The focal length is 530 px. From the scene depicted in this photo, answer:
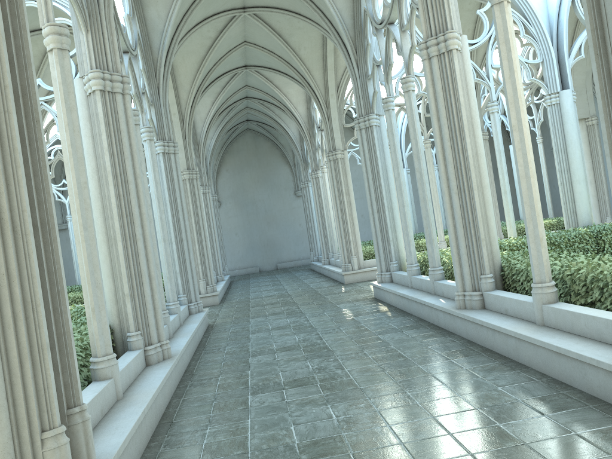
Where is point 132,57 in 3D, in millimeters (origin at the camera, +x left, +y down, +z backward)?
(3251, -3228, -9923)

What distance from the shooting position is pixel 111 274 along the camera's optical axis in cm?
670

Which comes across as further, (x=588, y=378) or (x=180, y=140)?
(x=180, y=140)

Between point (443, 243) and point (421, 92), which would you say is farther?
point (443, 243)

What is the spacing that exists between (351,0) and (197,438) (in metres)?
9.60

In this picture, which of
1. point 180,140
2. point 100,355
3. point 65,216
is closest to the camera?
point 100,355

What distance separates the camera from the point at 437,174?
83.8ft

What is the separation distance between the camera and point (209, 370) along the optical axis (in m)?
7.37

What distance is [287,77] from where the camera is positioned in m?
17.5

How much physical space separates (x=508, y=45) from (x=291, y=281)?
15.1 m

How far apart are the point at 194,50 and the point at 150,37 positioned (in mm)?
3982

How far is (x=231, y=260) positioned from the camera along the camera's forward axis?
1126 inches

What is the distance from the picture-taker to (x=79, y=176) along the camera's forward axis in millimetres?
5157

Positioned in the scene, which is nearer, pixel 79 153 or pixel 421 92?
pixel 79 153

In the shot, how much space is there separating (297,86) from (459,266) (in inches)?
555

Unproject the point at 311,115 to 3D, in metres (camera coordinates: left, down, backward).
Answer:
(-0.20, -4.42, -20.47)

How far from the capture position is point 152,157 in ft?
31.9

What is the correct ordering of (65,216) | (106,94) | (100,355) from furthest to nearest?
(65,216)
(106,94)
(100,355)

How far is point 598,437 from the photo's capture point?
366 centimetres

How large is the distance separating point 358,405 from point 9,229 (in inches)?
135

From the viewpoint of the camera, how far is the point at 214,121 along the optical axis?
816 inches

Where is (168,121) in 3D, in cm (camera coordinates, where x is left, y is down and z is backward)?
(297, -235, -1146)

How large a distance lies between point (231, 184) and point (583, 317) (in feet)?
81.7
